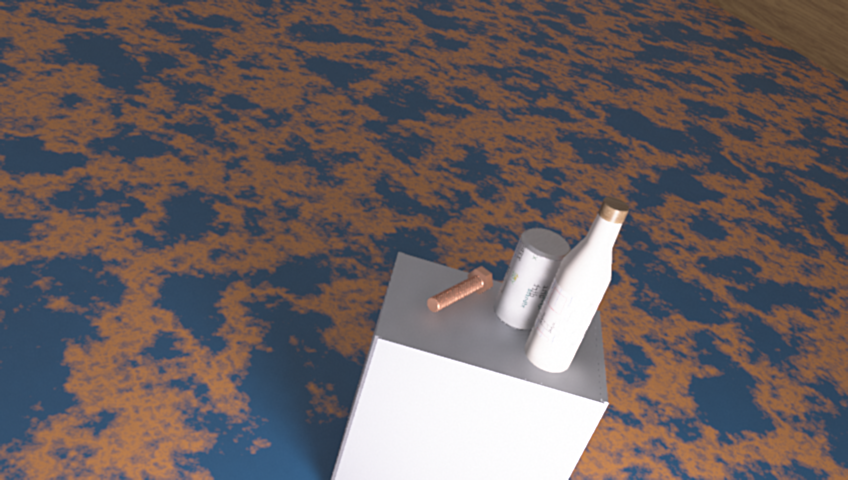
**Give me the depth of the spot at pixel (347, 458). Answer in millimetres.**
Relative to the camera, the spot at pixel (347, 458) sits at a depth of 1118 millimeters.

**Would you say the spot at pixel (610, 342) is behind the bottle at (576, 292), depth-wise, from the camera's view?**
yes

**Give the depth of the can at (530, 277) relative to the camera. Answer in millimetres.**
Looking through the camera, the can at (530, 277) is about 1044 millimeters away.

